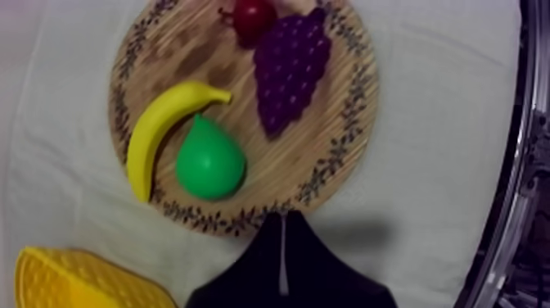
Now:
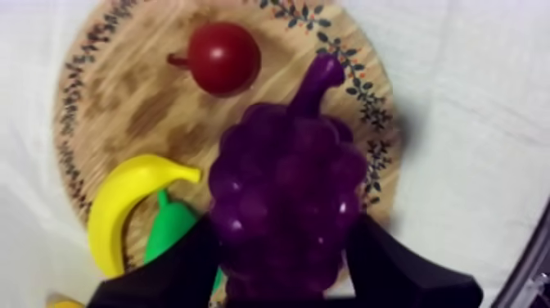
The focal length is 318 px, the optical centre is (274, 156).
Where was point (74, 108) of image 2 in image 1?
[135, 57]
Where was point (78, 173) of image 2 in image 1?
[125, 109]
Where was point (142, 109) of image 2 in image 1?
[190, 55]
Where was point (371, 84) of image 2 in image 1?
[352, 28]
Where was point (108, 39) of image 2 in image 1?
[171, 8]
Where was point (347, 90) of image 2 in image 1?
[336, 32]
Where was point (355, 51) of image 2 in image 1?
[340, 8]
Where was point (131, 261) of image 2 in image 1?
[158, 186]
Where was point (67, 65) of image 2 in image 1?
[135, 27]
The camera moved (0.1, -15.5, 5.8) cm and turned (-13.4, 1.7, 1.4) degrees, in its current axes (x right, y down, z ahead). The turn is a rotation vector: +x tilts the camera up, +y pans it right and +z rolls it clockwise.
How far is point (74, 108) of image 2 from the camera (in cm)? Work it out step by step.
In image 1: (135, 57)
Lens distortion: too large to triangulate
Estimated depth ≈ 26.1 cm
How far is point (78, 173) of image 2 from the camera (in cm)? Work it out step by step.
In image 1: (125, 109)
Lens distortion: too large to triangulate
Estimated depth ≈ 27.8 cm
